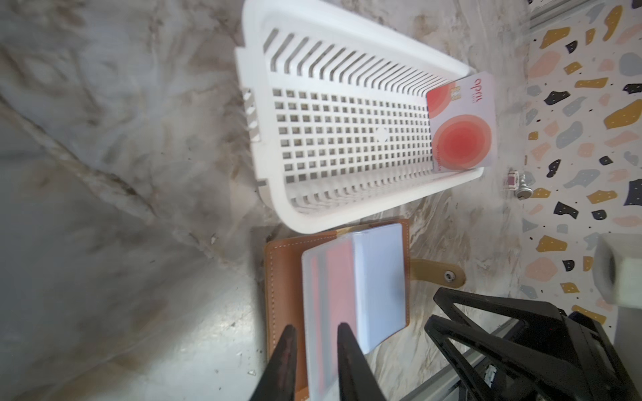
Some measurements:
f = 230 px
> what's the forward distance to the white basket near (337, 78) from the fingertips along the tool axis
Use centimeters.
13.2 centimeters
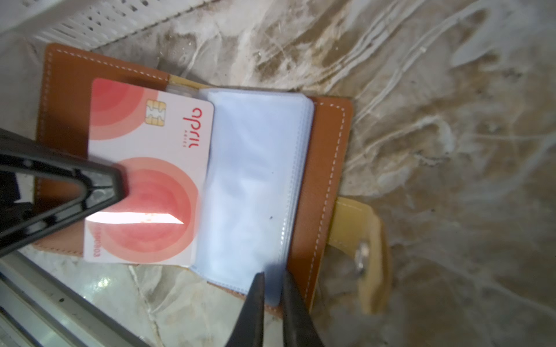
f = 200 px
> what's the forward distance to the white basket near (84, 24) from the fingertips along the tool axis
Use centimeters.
8.2 centimeters
